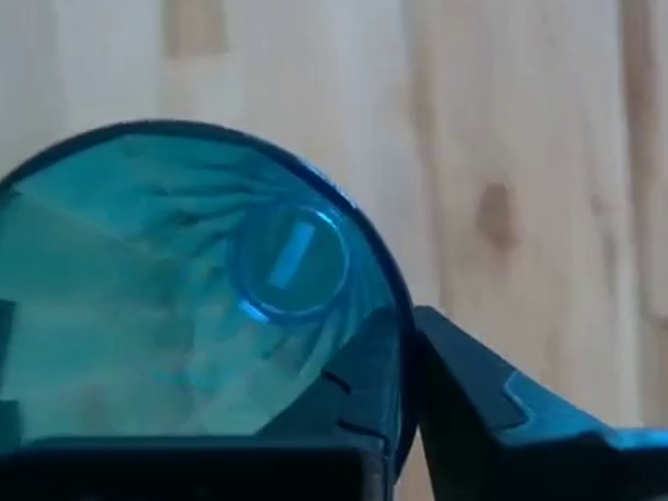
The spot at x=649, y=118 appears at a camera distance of 23cm.
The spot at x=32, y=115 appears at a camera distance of 25cm.
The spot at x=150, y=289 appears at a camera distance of 14cm.
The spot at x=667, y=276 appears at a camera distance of 24cm.
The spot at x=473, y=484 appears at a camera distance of 7cm.
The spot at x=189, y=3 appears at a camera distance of 24cm.
